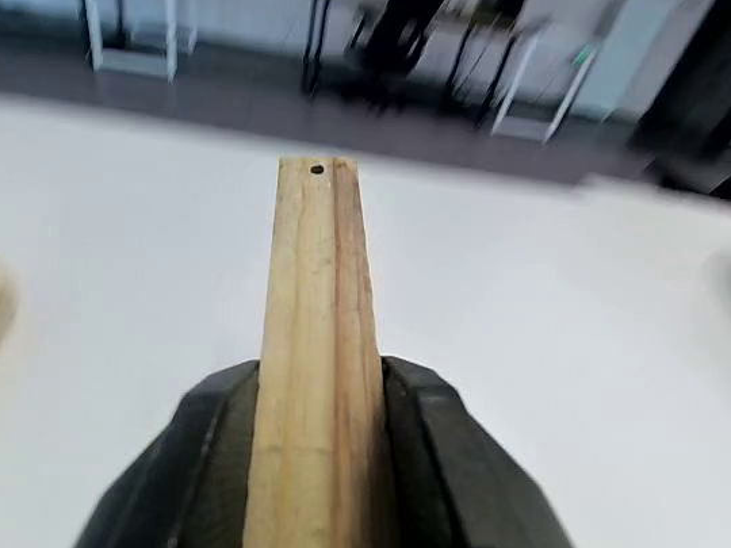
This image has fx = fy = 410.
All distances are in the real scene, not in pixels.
The estimated distance from pixel x=310, y=236 to pixel x=320, y=260 is 1.0 centimetres.
From the look of it, pixel x=127, y=472 is 5.7 centimetres from the camera.
Of pixel x=340, y=284 and pixel x=305, y=532, nearest the camera position is pixel x=305, y=532.
Looking at pixel x=320, y=260 and pixel x=280, y=344, the one further back is pixel x=320, y=260.
Looking through the camera, pixel x=276, y=280 is about 11.0 centimetres away.
The straight-line distance between pixel x=305, y=532 and pixel x=280, y=344 is 4.1 centimetres.
The direct distance between pixel x=340, y=284 and pixel x=276, y=280 works out to 1.7 centimetres.
